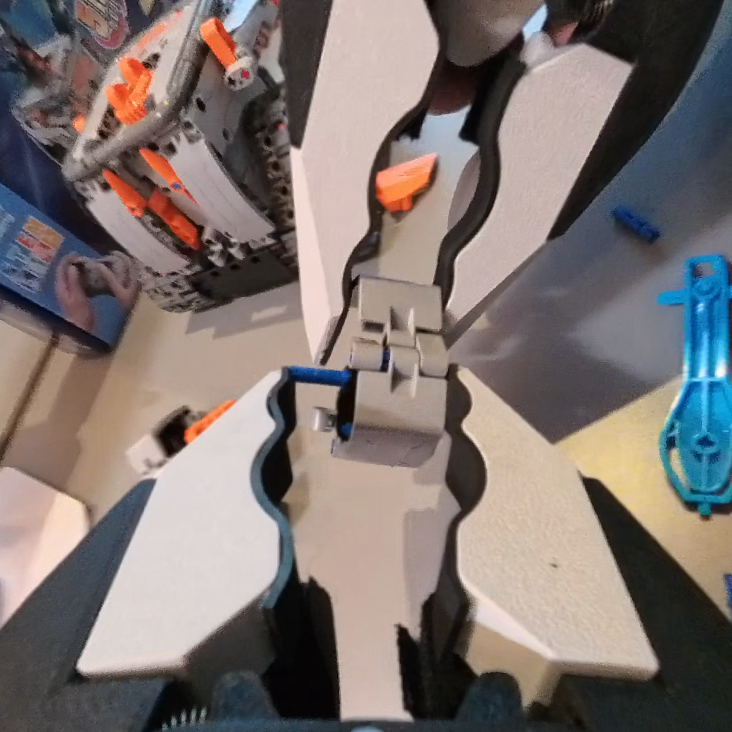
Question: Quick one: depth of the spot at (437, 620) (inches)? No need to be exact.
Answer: The spot at (437, 620) sits about 7 in away.

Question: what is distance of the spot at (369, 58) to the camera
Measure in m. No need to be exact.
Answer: Approximately 0.12 m.

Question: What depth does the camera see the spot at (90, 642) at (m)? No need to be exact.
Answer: Approximately 0.06 m.

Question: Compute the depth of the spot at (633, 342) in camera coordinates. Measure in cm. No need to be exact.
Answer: That's 19 cm.

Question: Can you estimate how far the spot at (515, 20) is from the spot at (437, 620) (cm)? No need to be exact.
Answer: Roughly 19 cm.

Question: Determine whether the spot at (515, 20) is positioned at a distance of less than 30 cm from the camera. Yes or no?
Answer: yes

